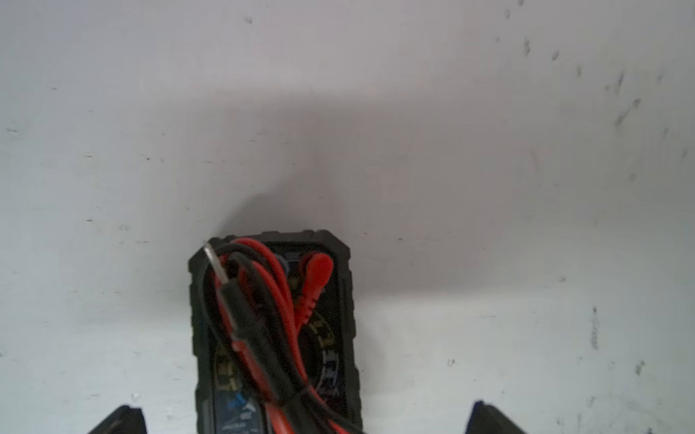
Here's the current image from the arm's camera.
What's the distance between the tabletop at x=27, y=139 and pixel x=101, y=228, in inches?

1.9 in

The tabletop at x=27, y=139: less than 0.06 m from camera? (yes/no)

no

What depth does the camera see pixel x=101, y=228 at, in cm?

13.9 cm

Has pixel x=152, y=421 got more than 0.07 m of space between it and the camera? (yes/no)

yes

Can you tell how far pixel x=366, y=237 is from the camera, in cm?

17.3 cm

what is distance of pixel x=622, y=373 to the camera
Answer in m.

0.204 m

